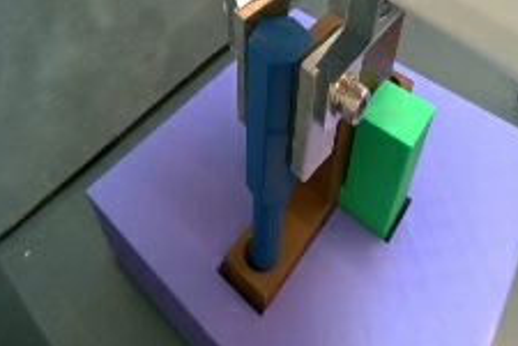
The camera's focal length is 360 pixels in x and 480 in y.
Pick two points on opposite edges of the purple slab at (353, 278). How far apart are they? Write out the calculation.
Real span ≈ 24.6 cm
Edges: (90, 190), (496, 326)
Span in the image = sqrt((496 - 90)^2 + (326 - 190)^2) = 428 px
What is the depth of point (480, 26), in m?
0.06
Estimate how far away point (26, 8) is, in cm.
29.4
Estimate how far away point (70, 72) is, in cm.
31.1
